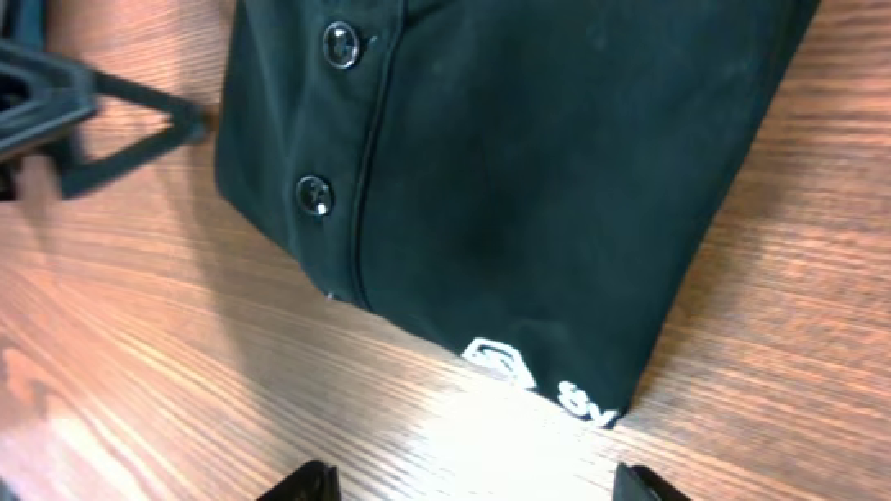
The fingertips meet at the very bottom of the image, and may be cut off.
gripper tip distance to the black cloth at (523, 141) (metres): 0.08
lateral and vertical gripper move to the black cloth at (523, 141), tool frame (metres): right: 0.01; up: 0.05
